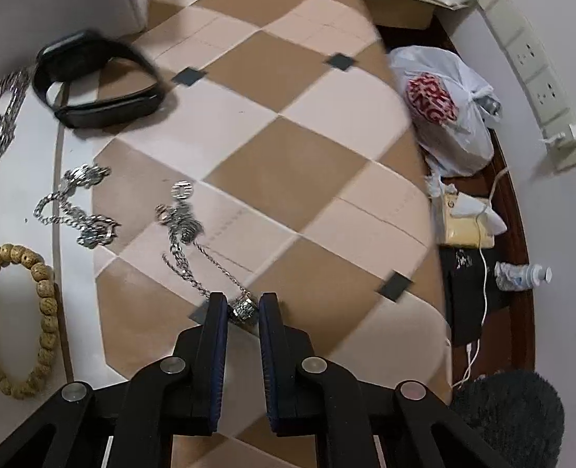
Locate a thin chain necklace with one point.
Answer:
[187, 231]

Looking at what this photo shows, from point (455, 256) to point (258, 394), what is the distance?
577 millimetres

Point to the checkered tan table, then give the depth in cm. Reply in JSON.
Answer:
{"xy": [297, 116], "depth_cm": 15.0}

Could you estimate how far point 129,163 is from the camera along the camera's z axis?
138mm

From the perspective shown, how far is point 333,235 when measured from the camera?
0.143 m

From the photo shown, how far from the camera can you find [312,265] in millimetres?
140

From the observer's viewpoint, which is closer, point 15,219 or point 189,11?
point 15,219

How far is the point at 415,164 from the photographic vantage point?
155 mm

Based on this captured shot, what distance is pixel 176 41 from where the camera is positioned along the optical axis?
0.151 meters

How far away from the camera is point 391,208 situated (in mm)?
148

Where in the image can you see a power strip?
(527,59)

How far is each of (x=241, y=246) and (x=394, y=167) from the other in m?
0.083

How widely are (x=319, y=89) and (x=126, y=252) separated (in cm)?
12.4

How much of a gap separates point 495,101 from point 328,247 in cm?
58.2

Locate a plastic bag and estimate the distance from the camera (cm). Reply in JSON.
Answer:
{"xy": [448, 111], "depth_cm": 47.7}

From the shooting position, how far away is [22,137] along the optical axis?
13.2cm

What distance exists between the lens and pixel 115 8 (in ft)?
0.409

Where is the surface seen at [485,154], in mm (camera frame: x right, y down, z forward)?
(412, -154, 557)

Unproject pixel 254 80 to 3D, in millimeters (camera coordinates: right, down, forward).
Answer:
(-16, -79, 151)

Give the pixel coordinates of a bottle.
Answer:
(524, 276)

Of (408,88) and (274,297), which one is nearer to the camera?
(274,297)

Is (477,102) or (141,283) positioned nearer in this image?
(141,283)
